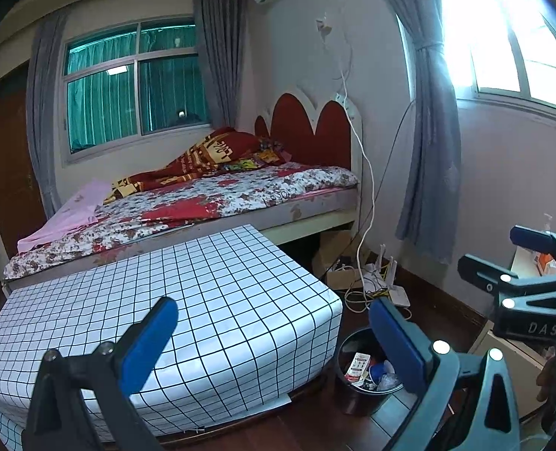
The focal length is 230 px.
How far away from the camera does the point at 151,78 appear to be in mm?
1699

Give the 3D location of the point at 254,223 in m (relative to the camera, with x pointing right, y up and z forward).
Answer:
(-0.101, 0.010, 0.973)

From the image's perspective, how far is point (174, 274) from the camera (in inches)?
23.49

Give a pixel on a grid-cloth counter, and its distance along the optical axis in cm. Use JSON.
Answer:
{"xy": [203, 308], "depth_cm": 46.5}

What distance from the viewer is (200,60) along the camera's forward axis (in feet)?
5.818

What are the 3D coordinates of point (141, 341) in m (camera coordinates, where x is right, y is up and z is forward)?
(-0.056, -0.048, 0.074)

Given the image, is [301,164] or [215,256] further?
[301,164]

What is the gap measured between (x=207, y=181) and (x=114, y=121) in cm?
138.5

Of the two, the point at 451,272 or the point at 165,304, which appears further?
the point at 451,272

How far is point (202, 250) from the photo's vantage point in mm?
717

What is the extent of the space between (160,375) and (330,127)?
141.1 cm

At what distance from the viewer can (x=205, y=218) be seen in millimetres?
865

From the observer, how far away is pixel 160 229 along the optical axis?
31.16 inches

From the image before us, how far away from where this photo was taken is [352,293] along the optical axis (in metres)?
1.086

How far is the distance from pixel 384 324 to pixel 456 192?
83.9cm

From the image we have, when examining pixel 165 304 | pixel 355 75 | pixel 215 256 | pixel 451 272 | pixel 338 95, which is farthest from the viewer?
pixel 338 95

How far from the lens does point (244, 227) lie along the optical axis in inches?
33.84

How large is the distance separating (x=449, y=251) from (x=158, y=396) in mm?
996
